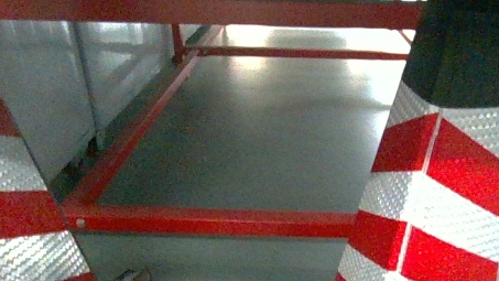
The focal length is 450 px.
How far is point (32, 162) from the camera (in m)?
0.528
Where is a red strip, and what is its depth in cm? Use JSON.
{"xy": [464, 166], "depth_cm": 48.2}
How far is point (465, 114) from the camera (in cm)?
45.7
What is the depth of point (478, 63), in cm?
43.9
